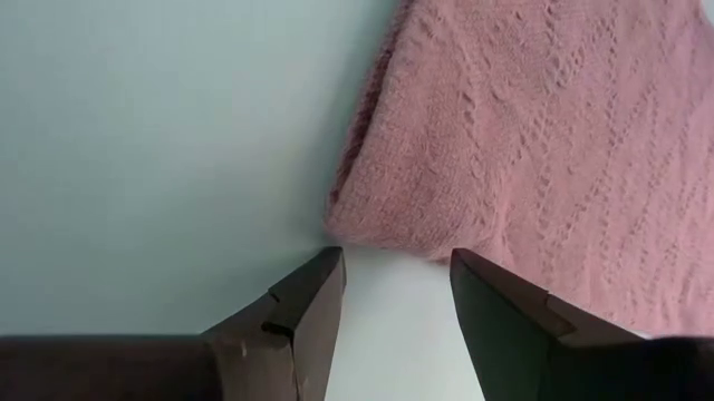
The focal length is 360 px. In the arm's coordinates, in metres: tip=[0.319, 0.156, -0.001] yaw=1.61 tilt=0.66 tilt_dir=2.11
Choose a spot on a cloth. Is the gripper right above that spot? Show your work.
Cloth: at (529, 157)
Going straight down, the gripper lands at: (378, 259)
Gap right in the image ≈ 0.065 m
Gap up in the image ≈ 0.034 m
Image right, in the arm's axes = (cos(yaw), sin(yaw)) = (cos(1.61), sin(1.61)) = (-0.039, 0.999)
Image up, in the arm's axes = (-sin(yaw), cos(yaw)) = (-0.999, -0.039)
Move = gap right * image right + gap up * image up = 0.065 * (-0.039, 0.999) + 0.034 * (-0.999, -0.039) = (-0.037, 0.064) m
New position = tip + move = (0.319, 0.156) + (-0.037, 0.064) = (0.282, 0.220) m
Distance to move = sqrt((-0.037)^2 + 0.064^2) = 0.074 m
Lined up (within 0.02 m)? 0.074 >= 0.02, so no
